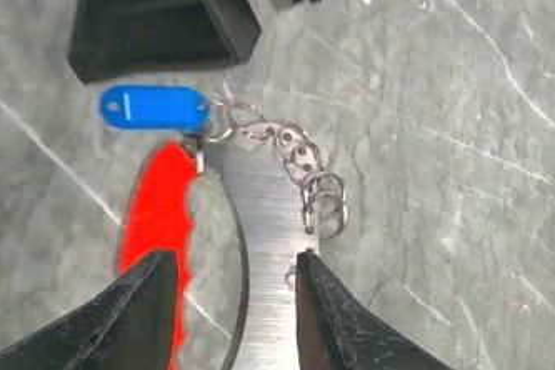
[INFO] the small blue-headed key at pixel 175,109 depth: 294 mm.
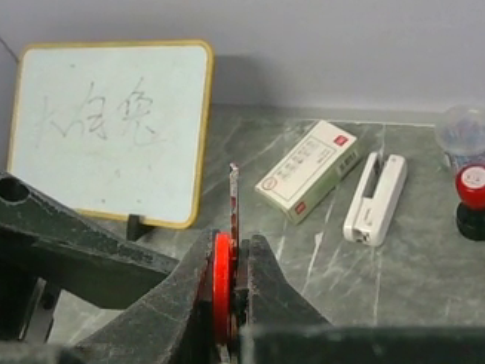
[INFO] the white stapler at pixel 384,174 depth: 601 mm.
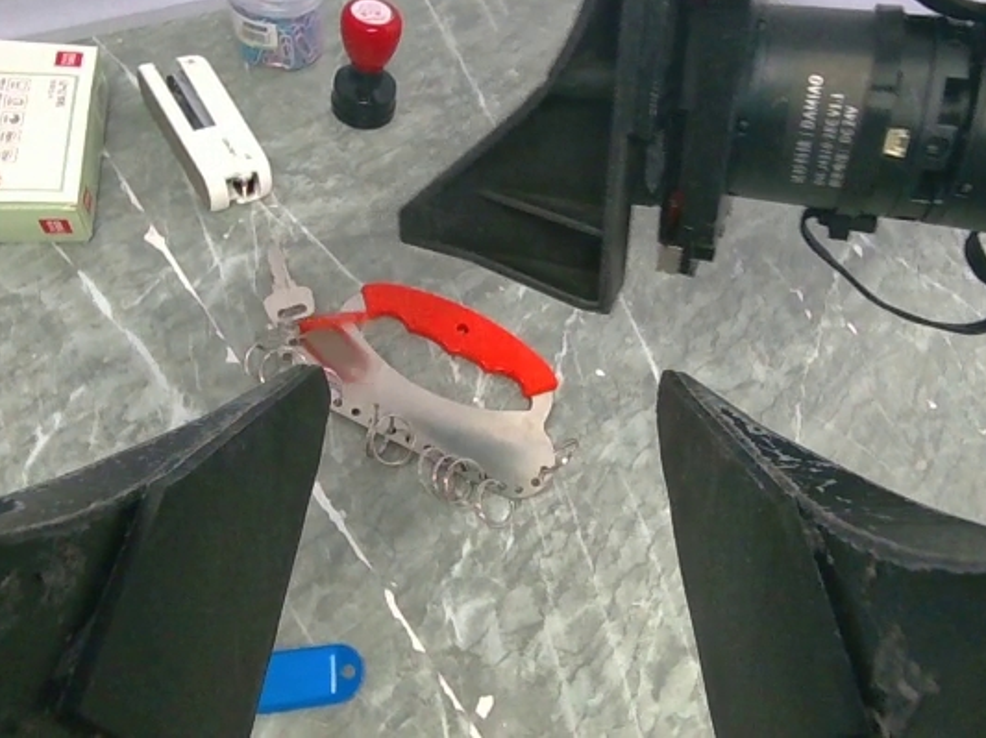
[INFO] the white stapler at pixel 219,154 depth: 393 mm.
